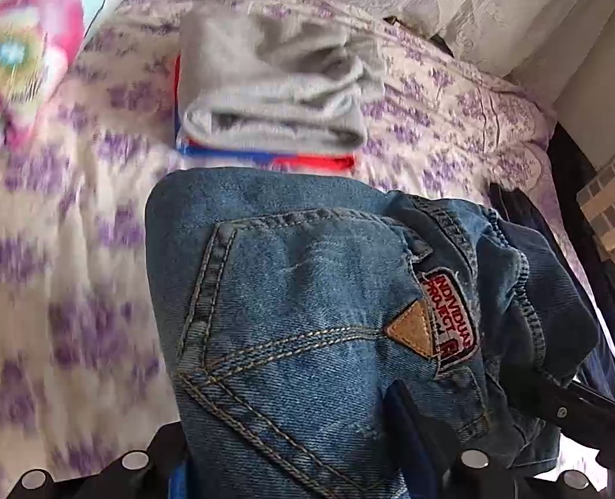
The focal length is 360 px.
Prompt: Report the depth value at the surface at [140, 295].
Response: Around 24.8 cm.

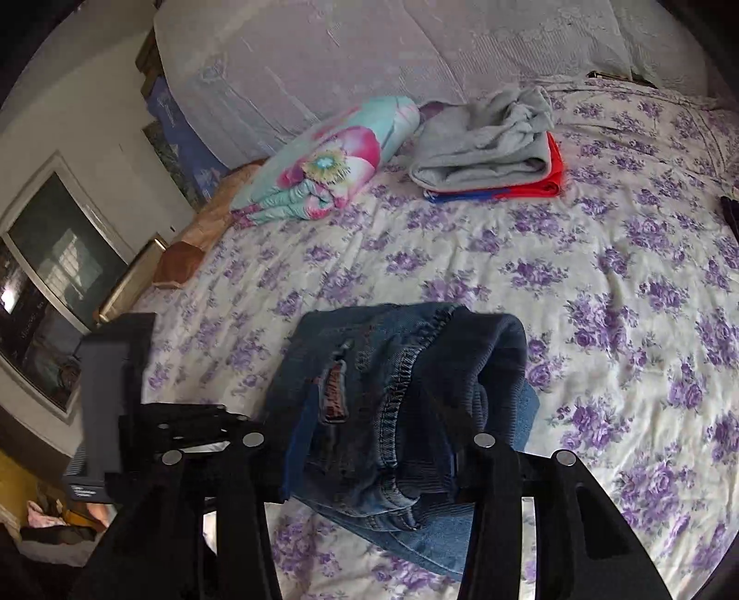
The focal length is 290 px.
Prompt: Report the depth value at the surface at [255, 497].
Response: Around 5.4 cm.

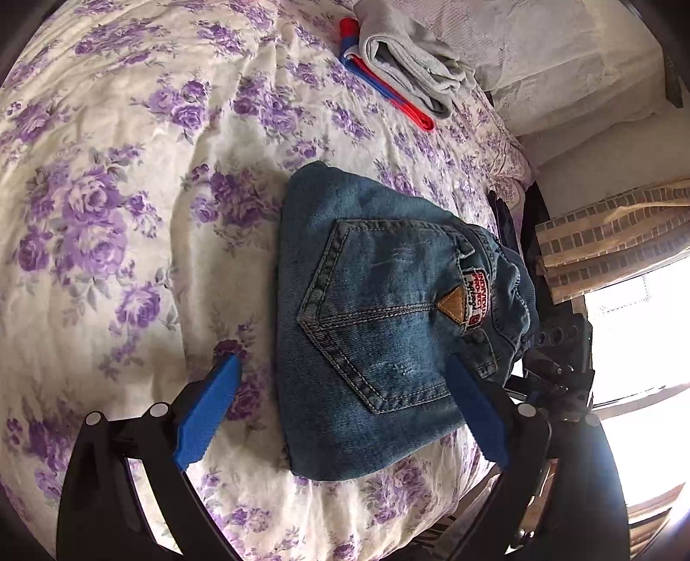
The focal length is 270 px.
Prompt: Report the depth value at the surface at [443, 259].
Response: Around 15.7 cm.

